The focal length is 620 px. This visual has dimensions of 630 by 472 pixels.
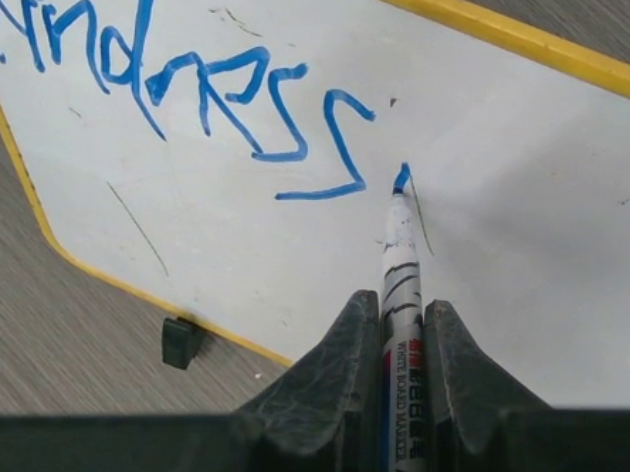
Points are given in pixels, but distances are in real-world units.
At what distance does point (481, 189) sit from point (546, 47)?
49 mm

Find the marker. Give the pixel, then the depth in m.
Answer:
[400,260], 0.155 m

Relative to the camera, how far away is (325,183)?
0.674ft

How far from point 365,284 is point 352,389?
0.470 feet

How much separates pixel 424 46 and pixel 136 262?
200 mm

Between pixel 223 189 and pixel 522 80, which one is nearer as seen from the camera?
pixel 522 80

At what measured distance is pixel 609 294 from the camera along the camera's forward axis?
0.578ft

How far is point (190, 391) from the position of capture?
1.124 feet

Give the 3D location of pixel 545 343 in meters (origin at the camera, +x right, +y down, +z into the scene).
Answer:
(0.081, 0.038, 0.205)

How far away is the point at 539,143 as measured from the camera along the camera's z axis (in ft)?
0.505

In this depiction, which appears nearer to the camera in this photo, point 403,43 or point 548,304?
point 403,43

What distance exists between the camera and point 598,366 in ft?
0.655

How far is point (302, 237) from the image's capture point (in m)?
0.232

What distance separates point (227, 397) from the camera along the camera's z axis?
338 millimetres

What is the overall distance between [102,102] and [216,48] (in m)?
0.065

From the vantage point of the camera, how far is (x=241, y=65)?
18.8cm

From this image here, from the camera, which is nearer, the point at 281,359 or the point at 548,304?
the point at 548,304

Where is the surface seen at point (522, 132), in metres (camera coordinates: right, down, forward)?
(0.054, -0.027, 0.155)
